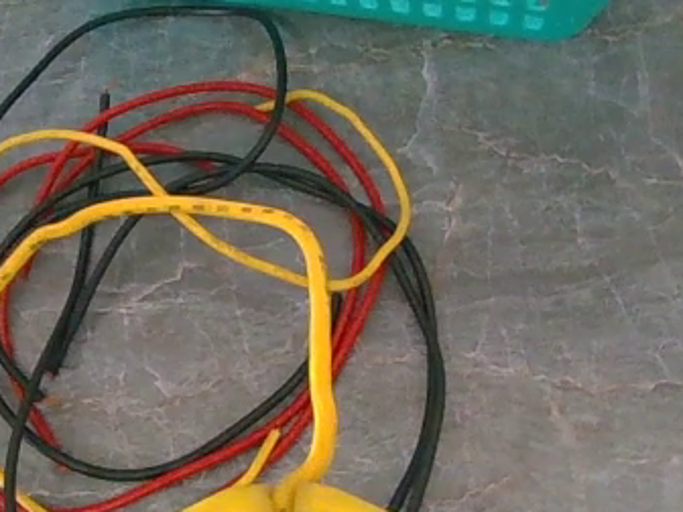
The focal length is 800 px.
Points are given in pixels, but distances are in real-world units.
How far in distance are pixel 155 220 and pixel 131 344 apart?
0.042 m

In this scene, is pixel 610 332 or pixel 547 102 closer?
pixel 610 332

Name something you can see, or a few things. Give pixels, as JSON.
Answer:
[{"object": "cables", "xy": [212, 212]}, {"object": "yellow strand", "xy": [326, 348]}]

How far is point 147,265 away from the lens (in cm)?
25.4

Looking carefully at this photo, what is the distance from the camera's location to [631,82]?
10.33 inches

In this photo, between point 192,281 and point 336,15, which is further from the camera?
point 336,15

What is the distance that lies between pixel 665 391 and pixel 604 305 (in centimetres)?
2.8

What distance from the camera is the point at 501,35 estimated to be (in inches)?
10.71

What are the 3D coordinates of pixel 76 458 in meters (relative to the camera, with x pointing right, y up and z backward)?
(-0.079, -0.060, -0.233)

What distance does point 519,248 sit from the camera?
9.65 inches

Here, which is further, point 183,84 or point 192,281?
point 183,84

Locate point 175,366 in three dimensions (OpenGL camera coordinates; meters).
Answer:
(-0.051, -0.034, -0.241)

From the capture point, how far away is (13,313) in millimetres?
252

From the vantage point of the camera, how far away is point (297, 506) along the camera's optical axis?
3.36 inches

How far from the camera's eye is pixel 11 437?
22.1 centimetres

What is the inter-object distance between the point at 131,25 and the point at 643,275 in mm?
196

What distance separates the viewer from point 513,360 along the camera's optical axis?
0.765ft

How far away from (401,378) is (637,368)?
0.066m
